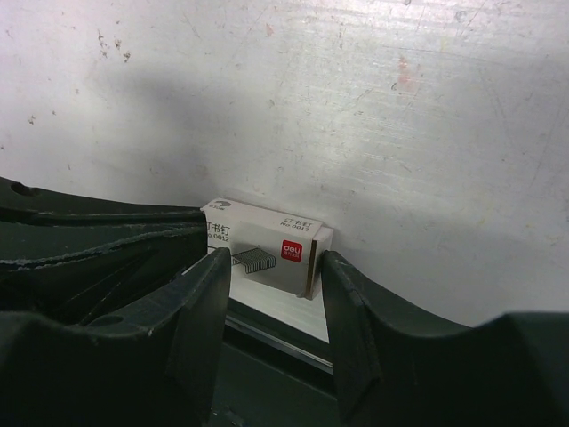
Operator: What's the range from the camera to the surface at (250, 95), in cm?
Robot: Depth: 14.6 centimetres.
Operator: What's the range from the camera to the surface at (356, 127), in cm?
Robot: Depth: 13.1 centimetres.
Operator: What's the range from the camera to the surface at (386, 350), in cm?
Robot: Depth: 6.1 centimetres.
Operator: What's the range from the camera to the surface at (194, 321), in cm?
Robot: Depth: 8.5 centimetres.
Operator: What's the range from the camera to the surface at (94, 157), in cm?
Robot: Depth: 20.5 centimetres.
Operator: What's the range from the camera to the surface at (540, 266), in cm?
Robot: Depth: 11.8 centimetres.
